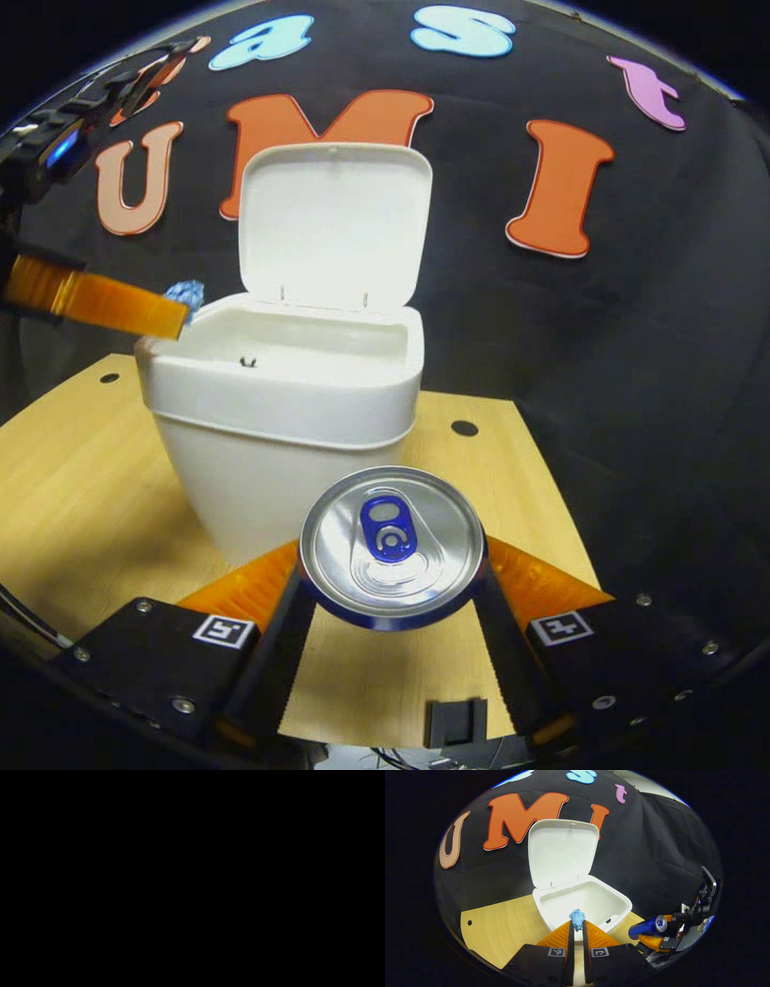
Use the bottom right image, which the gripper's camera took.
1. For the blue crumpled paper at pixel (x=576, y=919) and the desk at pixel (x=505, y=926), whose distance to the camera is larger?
The desk, by depth.
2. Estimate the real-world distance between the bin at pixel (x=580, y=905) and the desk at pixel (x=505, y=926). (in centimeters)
Straight line: 46.5 centimeters.
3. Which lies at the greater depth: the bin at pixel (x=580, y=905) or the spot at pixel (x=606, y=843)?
That's the spot at pixel (x=606, y=843).
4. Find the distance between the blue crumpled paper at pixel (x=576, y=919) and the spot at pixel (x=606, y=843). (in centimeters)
About 76.5 centimeters.
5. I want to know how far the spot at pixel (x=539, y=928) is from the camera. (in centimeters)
43.2 centimeters, roughly.
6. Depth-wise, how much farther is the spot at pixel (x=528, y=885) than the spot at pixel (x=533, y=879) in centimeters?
34.1 centimeters more distance.
